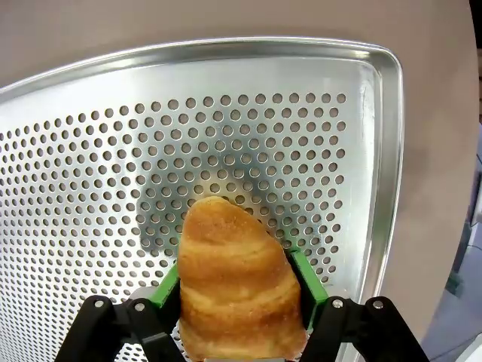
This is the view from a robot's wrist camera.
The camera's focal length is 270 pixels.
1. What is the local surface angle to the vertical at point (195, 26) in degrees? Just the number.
90
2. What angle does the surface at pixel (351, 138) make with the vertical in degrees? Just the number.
89
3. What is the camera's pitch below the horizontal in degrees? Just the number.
74
